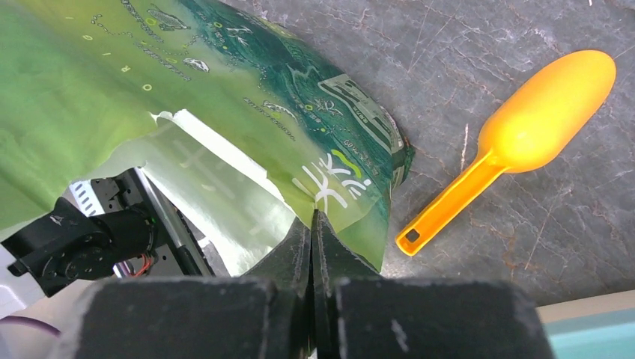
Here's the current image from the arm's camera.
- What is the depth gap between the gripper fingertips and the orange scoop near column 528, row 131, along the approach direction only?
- Approximately 108 millimeters
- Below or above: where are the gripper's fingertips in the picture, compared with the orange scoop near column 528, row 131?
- Below
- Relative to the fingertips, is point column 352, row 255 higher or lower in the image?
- Lower
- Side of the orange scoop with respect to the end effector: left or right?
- Right
